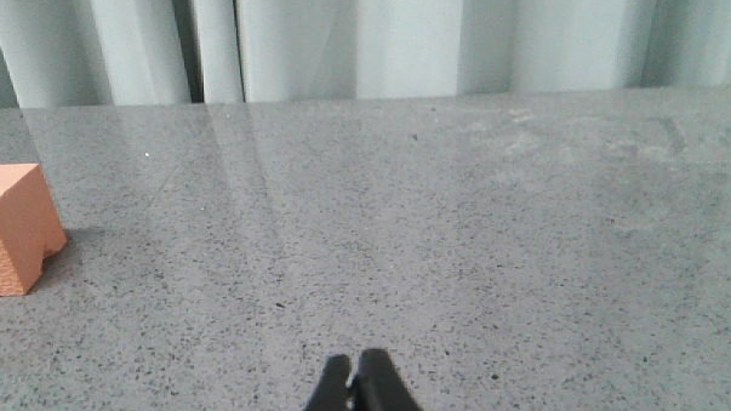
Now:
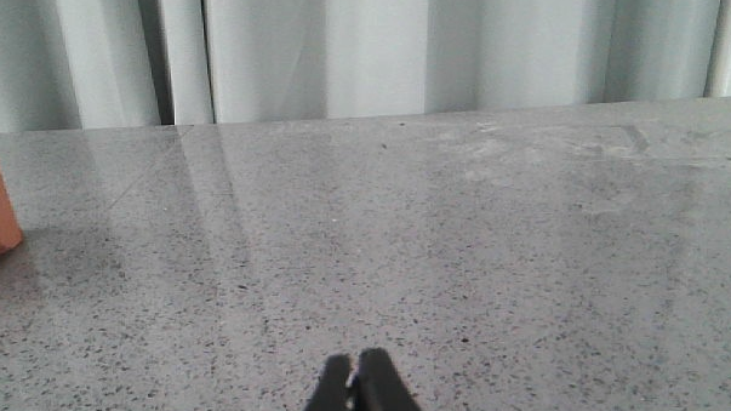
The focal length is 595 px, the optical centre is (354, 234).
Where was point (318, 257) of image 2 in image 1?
[351, 272]
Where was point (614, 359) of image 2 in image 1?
[638, 405]
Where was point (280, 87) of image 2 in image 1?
[311, 67]
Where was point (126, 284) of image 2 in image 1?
[170, 297]
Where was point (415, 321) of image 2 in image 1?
[446, 353]
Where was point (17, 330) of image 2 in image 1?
[71, 346]
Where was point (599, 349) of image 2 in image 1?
[624, 394]
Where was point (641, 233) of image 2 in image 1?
[673, 256]
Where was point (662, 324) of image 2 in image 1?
[688, 367]
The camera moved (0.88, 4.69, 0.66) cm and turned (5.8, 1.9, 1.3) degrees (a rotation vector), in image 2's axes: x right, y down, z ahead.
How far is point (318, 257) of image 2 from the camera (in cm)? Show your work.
In image 1: (351, 272)
Lens distortion: small
Corrected for the turn = (351, 272) rotated by (-5.8, -1.9, -1.3) degrees = (333, 333)
Parallax in y = 333 - 257 = 76 px
Pixels from centre = 333 - 234 = 99 px
Depth = (focal length * move down - pixels from centre * move ahead) / parallax = (595 * 4.69 - 99 * 0.66) / 76 = (2790.55 - 65.34) / 76 = 2725.21 / 76 = 35.9 cm
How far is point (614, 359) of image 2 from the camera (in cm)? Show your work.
In image 1: (638, 405)
Lens distortion: small
Corrected for the turn = (638, 405) rotated by (-5.8, -1.9, -1.3) degrees = (628, 463)
Parallax in y = 463 - 359 = 104 px
Pixels from centre = 463 - 234 = 229 px
Depth = (focal length * move down - pixels from centre * move ahead) / parallax = (595 * 4.69 - 229 * 0.66) / 104 = (2790.55 - 151.14) / 104 = 2639.41 / 104 = 25.4 cm
